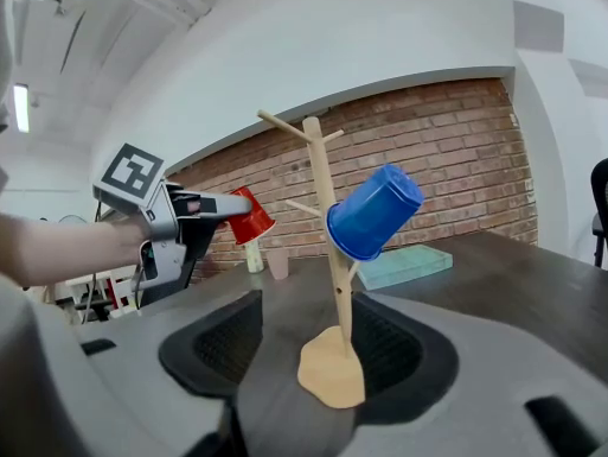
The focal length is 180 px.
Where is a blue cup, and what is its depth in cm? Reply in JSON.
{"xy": [360, 223], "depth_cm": 15.4}
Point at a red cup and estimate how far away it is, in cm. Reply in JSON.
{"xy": [251, 226], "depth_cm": 24.3}
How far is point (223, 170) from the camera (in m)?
1.04
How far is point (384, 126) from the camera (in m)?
0.72
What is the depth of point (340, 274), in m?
0.20
